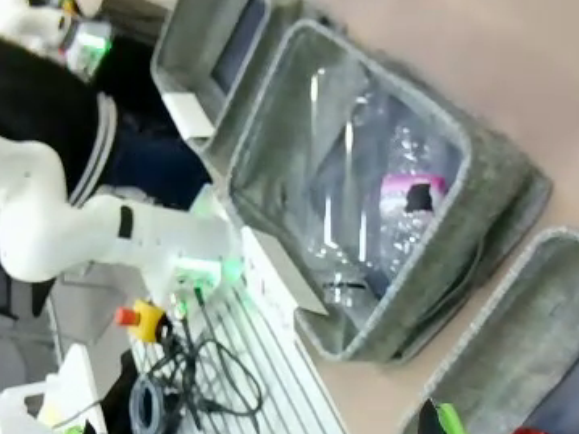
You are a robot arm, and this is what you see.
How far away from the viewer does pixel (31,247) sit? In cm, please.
82.0
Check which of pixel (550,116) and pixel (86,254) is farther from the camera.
pixel (86,254)
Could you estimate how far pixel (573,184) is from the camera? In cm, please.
42.6
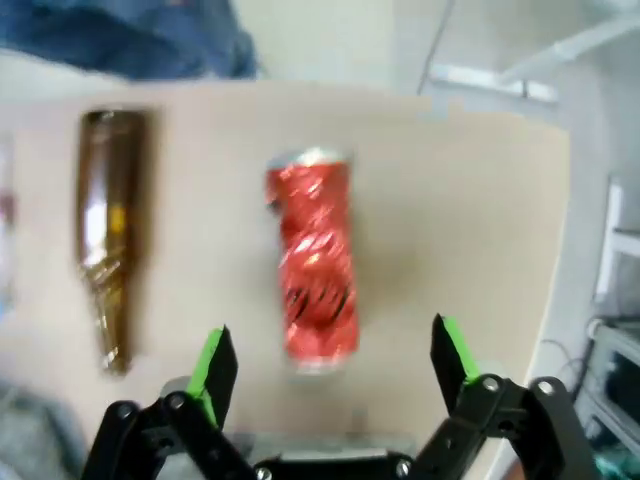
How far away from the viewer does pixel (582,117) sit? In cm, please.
91.3
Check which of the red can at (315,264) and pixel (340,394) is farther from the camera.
pixel (340,394)
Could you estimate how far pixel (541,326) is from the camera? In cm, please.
25.1
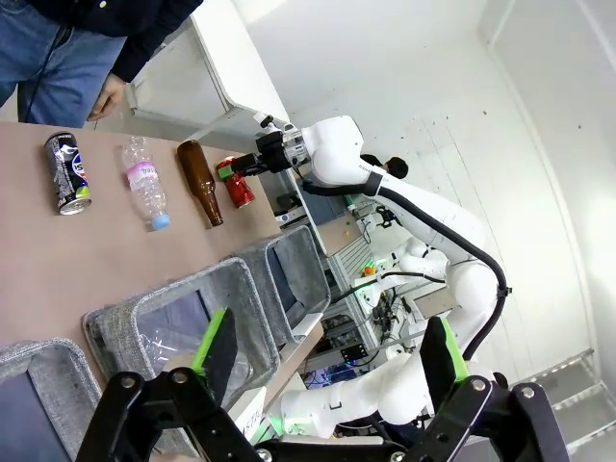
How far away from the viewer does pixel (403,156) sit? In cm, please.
250.0
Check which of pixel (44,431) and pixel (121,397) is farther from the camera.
pixel (44,431)
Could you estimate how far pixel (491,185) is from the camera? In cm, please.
218.6
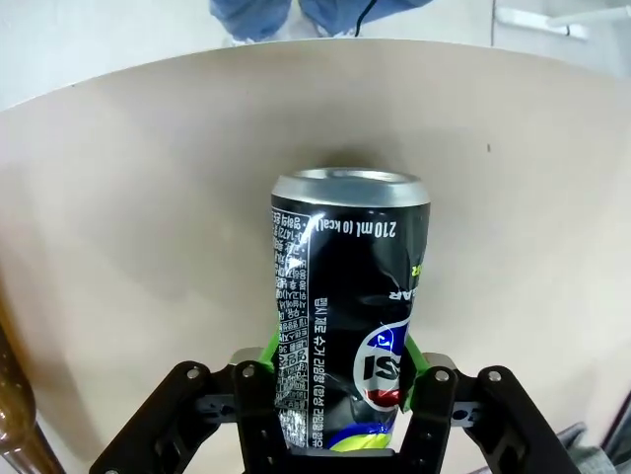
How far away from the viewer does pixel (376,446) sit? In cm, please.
11.1
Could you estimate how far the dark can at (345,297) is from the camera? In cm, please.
9.8
